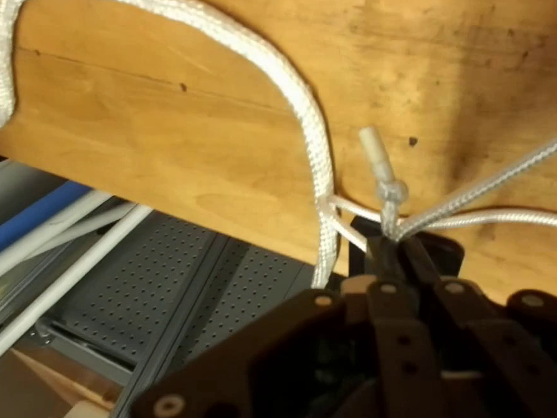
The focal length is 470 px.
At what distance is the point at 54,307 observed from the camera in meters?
1.038

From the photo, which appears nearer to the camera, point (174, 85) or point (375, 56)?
point (375, 56)

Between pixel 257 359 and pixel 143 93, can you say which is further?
pixel 143 93

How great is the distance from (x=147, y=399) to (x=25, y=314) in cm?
106.2

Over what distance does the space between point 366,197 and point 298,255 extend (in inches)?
4.13

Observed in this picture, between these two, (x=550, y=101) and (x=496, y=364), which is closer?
(x=496, y=364)

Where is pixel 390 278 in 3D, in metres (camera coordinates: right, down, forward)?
(0.033, 0.020, 0.134)

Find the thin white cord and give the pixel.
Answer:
(538, 215)

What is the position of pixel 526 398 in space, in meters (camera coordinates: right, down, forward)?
(0.042, 0.032, 0.077)

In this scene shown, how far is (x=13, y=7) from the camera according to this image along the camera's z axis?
328 millimetres

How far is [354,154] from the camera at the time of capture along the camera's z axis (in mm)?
280

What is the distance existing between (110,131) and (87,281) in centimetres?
78.1

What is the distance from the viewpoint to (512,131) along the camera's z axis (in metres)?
0.219

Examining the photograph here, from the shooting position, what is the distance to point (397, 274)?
13.9cm

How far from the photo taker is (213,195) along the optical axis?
0.385 m

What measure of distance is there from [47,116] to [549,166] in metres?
0.398

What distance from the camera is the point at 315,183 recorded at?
0.299 meters

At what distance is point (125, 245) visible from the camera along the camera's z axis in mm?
1147
